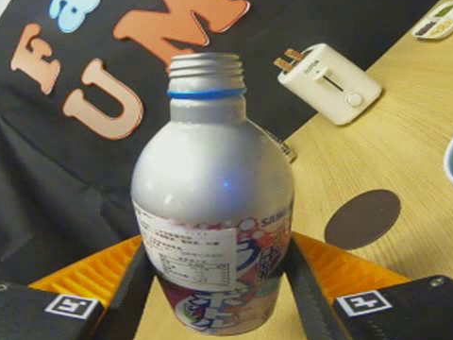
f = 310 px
required jaw opening for the bottle: 5.8 cm
depth at the bottle: 9.4 cm
